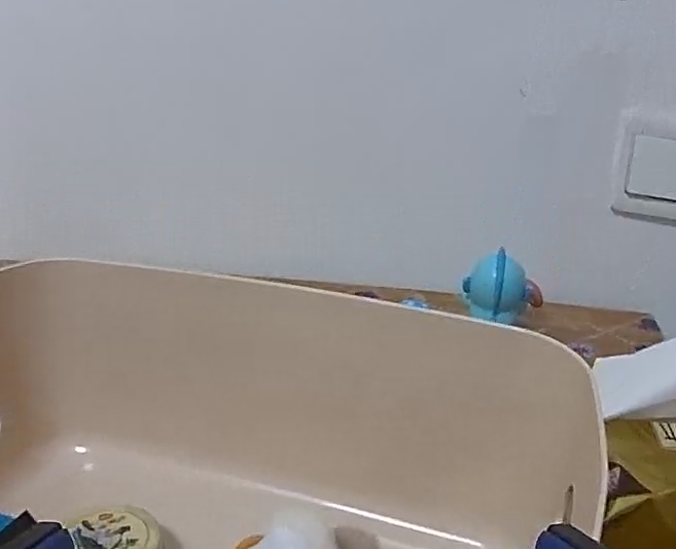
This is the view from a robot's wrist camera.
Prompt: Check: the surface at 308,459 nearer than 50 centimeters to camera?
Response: yes

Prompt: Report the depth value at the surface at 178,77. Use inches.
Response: 24.8 inches, roughly.

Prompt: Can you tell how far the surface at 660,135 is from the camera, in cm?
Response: Approximately 60.1 centimeters.

